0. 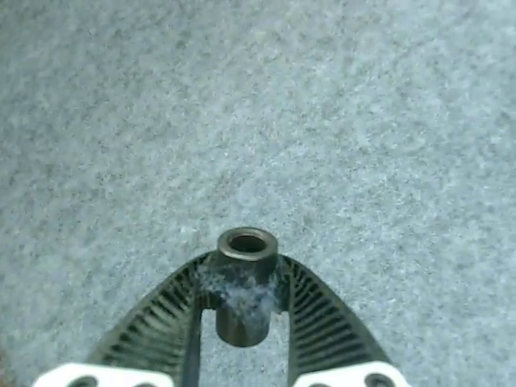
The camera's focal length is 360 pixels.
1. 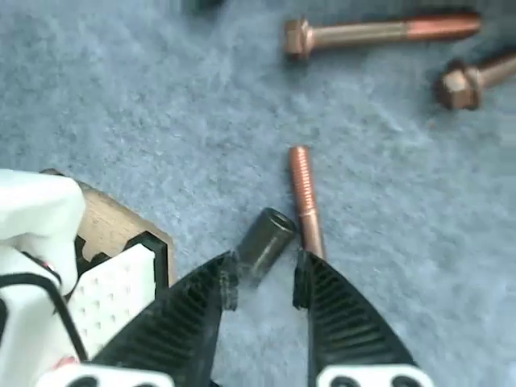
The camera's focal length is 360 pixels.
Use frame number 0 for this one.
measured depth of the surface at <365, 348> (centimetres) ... 8.2
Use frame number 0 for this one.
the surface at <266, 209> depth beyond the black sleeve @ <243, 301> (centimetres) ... 8.4
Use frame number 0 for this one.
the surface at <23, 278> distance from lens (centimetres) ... 21.8
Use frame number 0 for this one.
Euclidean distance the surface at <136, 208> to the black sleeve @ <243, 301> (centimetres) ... 12.6
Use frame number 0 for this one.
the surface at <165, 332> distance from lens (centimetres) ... 8.7
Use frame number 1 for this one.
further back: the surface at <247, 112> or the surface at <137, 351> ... surface at <247, 112>
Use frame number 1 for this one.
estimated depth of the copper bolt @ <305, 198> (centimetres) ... 15.7
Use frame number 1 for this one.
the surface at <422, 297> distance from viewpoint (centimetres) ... 15.9
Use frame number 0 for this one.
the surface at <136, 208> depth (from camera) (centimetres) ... 20.9
